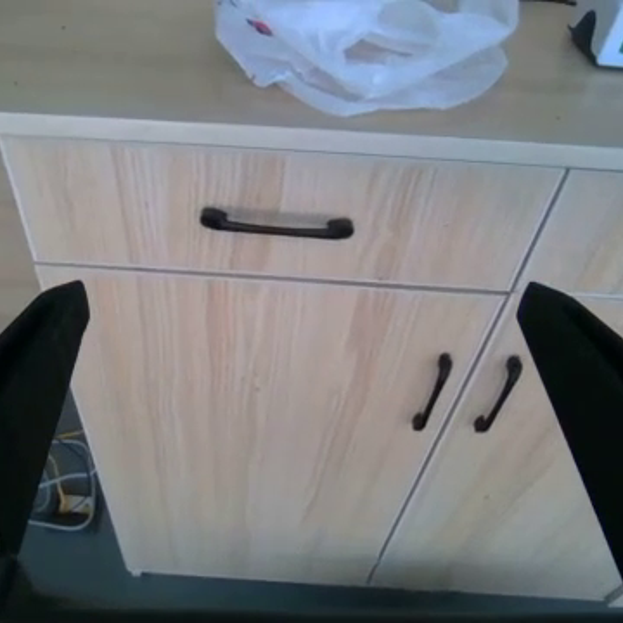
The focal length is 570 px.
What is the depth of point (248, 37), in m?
0.43
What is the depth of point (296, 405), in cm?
65.7
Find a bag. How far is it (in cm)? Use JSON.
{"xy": [364, 54], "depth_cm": 40.8}
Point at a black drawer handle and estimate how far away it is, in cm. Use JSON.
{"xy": [338, 231], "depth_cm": 47.0}
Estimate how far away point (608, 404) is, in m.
0.10
